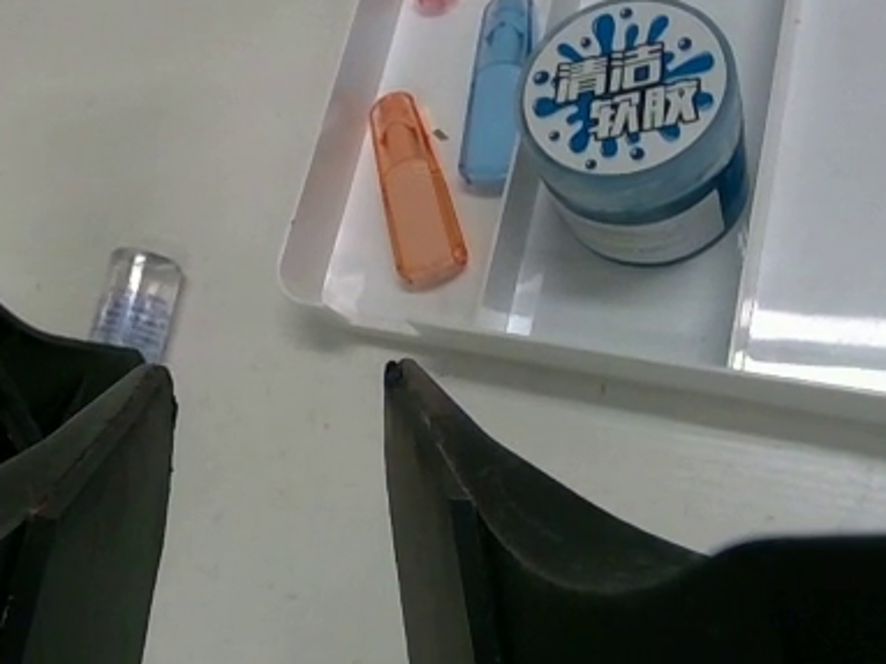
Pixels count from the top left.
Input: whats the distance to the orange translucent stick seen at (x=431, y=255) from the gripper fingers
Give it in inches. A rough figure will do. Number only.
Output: 8
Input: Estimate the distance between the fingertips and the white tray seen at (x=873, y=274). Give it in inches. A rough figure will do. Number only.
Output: 9
